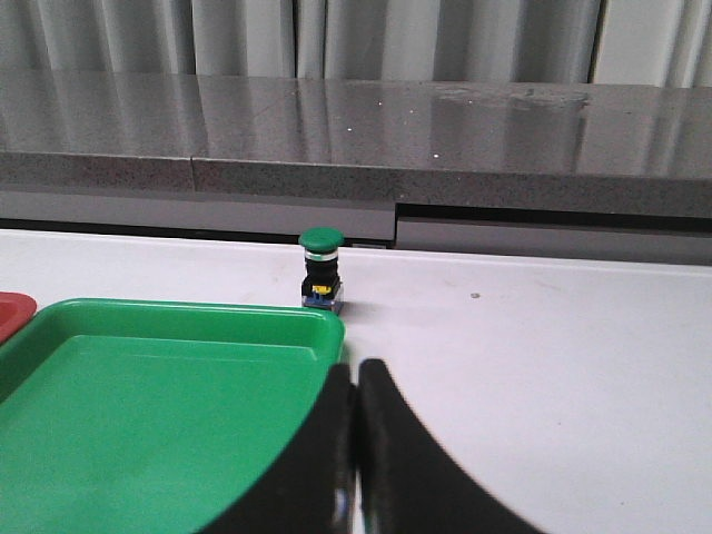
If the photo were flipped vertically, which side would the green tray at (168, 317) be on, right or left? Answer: left
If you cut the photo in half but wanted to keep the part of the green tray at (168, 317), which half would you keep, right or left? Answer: left
